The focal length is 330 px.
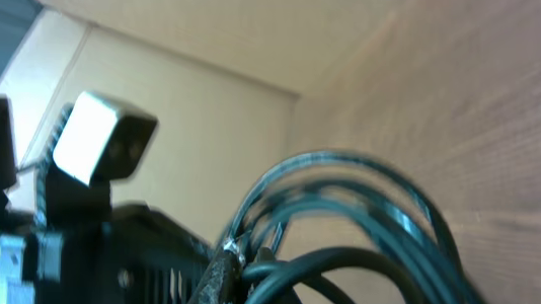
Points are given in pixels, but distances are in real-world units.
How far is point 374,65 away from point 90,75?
733mm

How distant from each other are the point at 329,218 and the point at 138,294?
0.478m

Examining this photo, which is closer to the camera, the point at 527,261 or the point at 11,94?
the point at 527,261

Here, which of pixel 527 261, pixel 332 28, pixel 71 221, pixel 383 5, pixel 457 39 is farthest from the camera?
pixel 332 28

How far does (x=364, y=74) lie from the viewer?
617 mm

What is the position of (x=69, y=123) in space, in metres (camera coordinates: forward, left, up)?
(0.159, 0.101, 0.014)

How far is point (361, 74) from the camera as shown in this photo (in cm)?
62.6

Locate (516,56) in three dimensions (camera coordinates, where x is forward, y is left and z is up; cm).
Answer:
(31.5, -23.0, 9.0)

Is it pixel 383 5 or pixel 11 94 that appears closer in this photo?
pixel 383 5

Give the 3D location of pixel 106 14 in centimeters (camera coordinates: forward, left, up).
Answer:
(78.1, 40.5, 34.0)

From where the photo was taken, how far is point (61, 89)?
842mm

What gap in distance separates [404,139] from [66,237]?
41.3cm

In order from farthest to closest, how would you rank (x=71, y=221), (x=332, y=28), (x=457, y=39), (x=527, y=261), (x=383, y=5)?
(x=332, y=28), (x=383, y=5), (x=457, y=39), (x=527, y=261), (x=71, y=221)

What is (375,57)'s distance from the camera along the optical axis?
58.9 cm

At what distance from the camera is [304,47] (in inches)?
29.00

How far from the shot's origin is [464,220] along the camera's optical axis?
325 mm

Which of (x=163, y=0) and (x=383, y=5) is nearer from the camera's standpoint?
(x=383, y=5)

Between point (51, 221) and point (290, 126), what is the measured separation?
873 mm

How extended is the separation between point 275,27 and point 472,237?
54.4 centimetres

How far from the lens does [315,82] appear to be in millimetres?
873

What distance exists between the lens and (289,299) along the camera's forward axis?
6.6 cm

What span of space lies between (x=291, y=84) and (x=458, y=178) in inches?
24.49

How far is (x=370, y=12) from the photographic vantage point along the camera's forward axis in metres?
0.597
